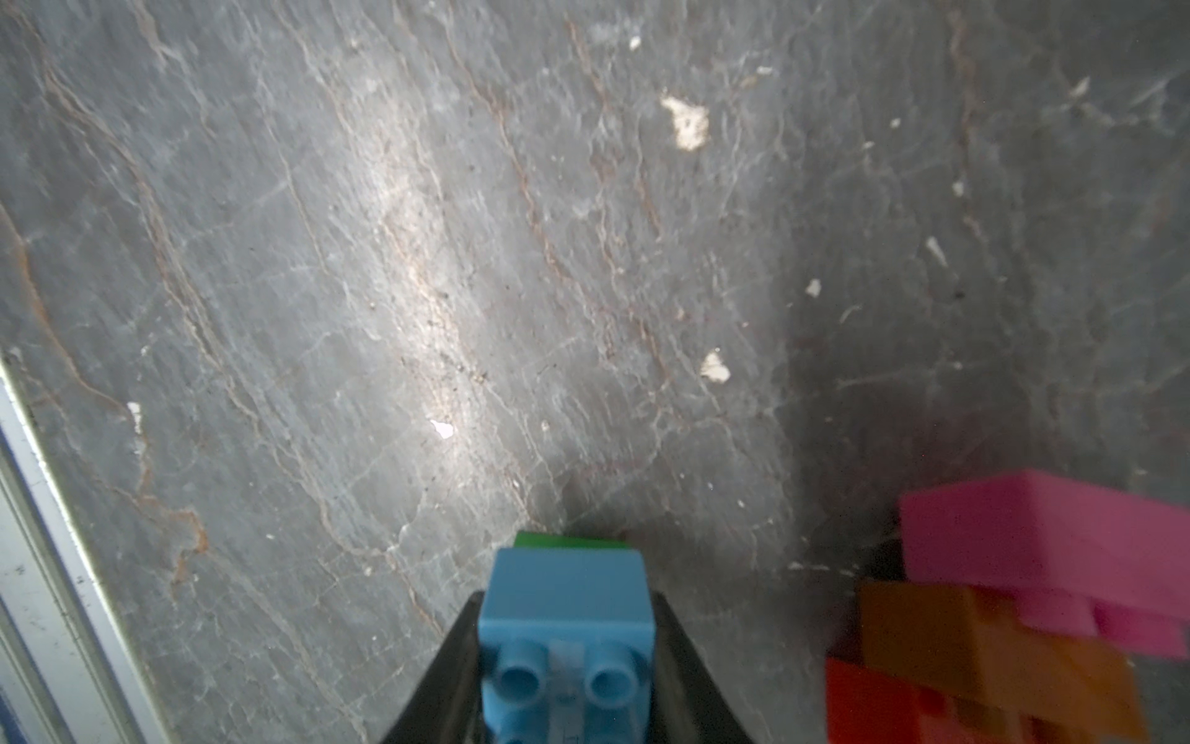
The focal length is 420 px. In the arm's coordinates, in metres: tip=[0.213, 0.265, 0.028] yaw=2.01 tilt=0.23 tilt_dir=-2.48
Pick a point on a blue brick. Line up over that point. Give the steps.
Blue brick: at (567, 599)
Going straight down, the gripper lands at: (575, 611)
Gap right in the image ≈ -0.001 m
Gap up in the image ≈ 0.015 m
Image right, in the arm's axes = (cos(yaw), sin(yaw)) = (cos(2.01), sin(2.01)) = (-0.425, 0.905)
Image up, in the arm's axes = (-sin(yaw), cos(yaw)) = (-0.905, -0.425)
Move = gap right × image right + gap up × image up = -0.001 × (-0.425, 0.905) + 0.015 × (-0.905, -0.425) = (-0.013, -0.007) m
Goal = tip + move = (0.213, 0.265) + (-0.013, -0.007) = (0.200, 0.258) m
Distance to move = √((-0.013)² + (-0.007)²) = 0.015 m
Lined up already (within 0.02 m)? 0.015 < 0.02, so yes
